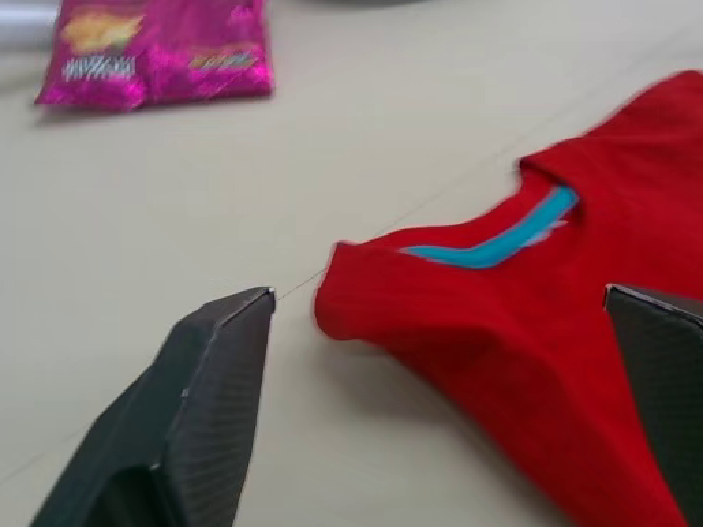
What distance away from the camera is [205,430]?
0.067 meters

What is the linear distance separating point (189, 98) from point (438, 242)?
22.2 cm

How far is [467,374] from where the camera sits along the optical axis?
0.161m

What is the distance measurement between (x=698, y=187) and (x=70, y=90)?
36.5cm

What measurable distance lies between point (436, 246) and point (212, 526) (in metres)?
0.162

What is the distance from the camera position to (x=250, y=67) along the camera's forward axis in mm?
352

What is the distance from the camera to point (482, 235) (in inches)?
8.77

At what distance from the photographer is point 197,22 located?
372 millimetres

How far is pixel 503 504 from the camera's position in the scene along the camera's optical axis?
137mm

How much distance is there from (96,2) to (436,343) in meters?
0.360

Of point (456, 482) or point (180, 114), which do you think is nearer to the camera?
point (456, 482)

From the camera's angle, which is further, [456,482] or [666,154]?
[666,154]

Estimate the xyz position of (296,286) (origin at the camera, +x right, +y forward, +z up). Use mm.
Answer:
(-21, 217, -9)

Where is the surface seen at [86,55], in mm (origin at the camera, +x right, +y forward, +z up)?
(-172, 355, 135)

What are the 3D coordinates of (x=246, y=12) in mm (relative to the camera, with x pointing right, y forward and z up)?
(-74, 381, 177)

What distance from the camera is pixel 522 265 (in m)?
0.209

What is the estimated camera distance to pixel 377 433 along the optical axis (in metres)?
0.158

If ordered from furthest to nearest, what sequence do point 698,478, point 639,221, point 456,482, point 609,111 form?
point 609,111 → point 639,221 → point 456,482 → point 698,478

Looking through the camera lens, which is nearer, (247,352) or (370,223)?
(247,352)

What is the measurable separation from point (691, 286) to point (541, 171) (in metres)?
0.095

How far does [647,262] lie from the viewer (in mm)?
199

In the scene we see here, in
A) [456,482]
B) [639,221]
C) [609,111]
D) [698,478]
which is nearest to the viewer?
[698,478]

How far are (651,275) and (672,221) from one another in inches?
1.56
